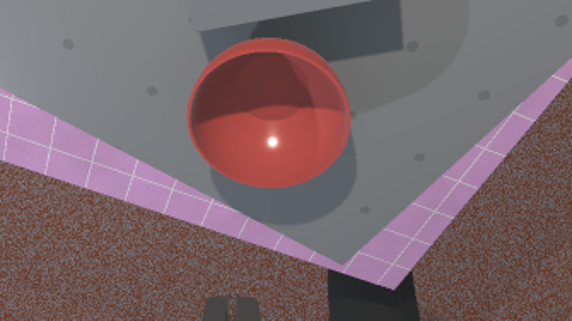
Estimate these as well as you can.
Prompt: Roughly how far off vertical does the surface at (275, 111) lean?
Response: 89°

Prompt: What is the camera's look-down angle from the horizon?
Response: 54°

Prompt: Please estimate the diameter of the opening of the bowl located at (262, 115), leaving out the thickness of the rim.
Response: 3.6 in

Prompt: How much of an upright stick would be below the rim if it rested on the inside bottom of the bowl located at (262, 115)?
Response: 1.6 in

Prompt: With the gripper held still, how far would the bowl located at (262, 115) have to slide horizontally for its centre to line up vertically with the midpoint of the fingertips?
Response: 4.2 in

